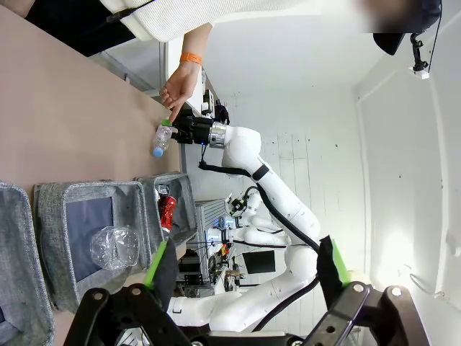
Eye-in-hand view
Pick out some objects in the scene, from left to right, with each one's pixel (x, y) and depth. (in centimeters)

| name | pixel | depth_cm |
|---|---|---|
| gray fabric storage bin | [69, 272] | 32.3 |
| clear plastic container | [112, 248] | 49.2 |
| red can | [168, 205] | 83.2 |
| gray fabric storage bin | [185, 222] | 95.0 |
| black monitor | [256, 262] | 291.0 |

